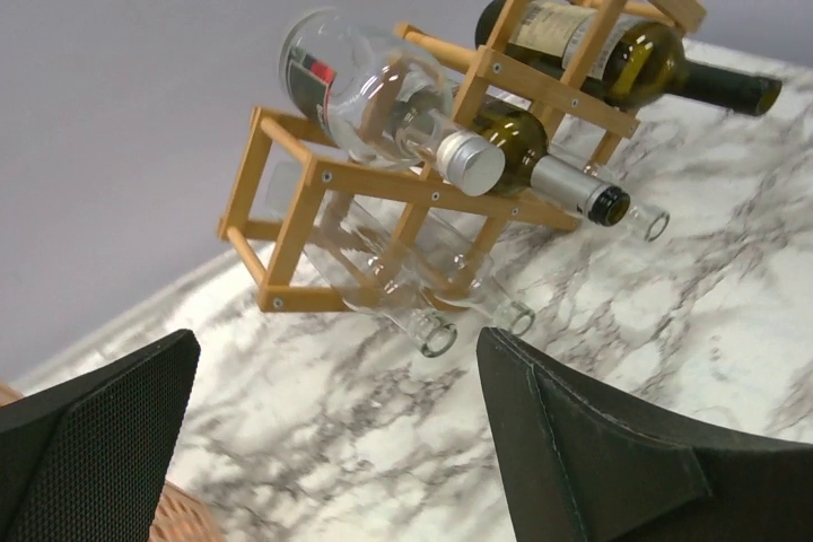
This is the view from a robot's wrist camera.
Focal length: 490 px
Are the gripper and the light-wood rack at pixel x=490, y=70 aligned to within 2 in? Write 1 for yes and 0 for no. 0
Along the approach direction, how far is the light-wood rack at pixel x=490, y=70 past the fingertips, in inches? 10.3
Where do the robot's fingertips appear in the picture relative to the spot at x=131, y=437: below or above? above
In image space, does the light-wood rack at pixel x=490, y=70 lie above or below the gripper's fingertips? above
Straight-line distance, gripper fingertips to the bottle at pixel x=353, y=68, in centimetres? 26.1
